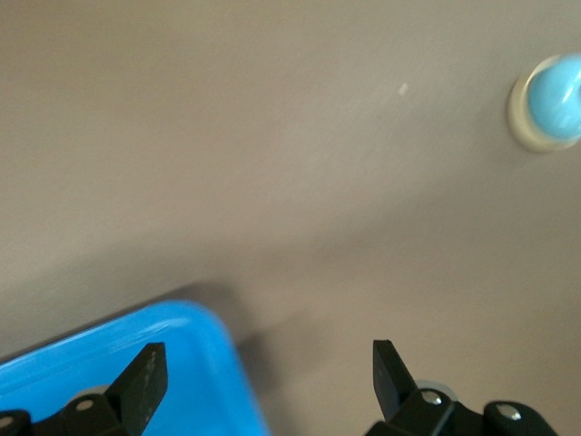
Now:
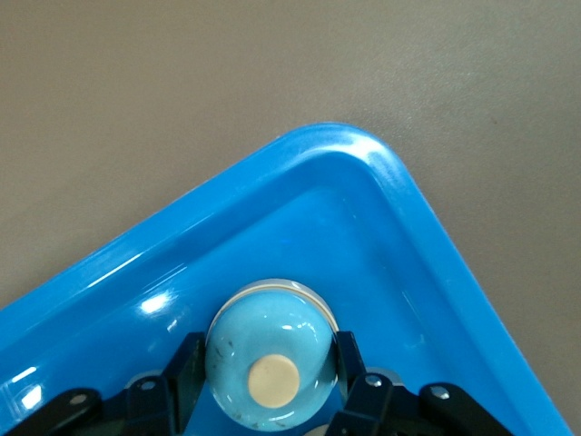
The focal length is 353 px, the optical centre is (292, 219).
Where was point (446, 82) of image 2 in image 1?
[285, 265]
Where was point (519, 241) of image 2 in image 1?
[312, 381]
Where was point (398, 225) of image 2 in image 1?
[216, 377]
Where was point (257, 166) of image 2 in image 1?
[126, 326]
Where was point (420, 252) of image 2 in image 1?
[226, 397]
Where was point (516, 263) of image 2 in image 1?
[306, 395]
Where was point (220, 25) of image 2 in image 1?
[129, 192]
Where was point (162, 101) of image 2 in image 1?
[73, 240]
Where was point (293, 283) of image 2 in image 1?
hidden
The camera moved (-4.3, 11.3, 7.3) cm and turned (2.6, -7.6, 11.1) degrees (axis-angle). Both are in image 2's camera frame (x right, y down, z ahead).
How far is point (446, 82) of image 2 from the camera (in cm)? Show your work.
In image 1: (285, 265)
Lens distortion: small
With the camera's turn undone = (285, 265) rotated by (-2.6, 7.6, -11.1) degrees = (343, 278)
Parallax in y = 278 - 82 = 196 px
Pixels from centre = 278 - 219 = 59 px
Depth = (focal length × move down - pixels from centre × move ahead) / parallax = (353 × 11.3 - 59 × 7.3) / 196 = (3988.9 - 430.7) / 196 = 3558.2 / 196 = 18.2 cm
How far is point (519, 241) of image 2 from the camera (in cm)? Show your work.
In image 1: (312, 381)
Lens distortion: small
With the camera's turn undone = (312, 381) rotated by (-2.6, 7.6, -11.1) degrees = (394, 393)
Parallax in y = 393 - 241 = 152 px
Pixels from centre = 393 - 219 = 174 px
Depth = (focal length × move down - pixels from centre × move ahead) / parallax = (353 × 11.3 - 174 × 7.3) / 152 = (3988.9 - 1270.2) / 152 = 2718.7 / 152 = 17.9 cm
